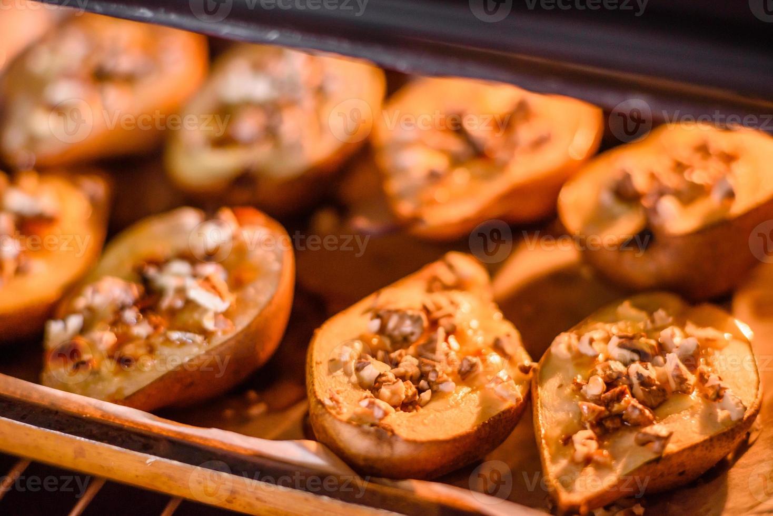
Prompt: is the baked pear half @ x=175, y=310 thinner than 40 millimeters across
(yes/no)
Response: No

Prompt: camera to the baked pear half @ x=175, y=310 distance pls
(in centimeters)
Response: 28.7 centimeters

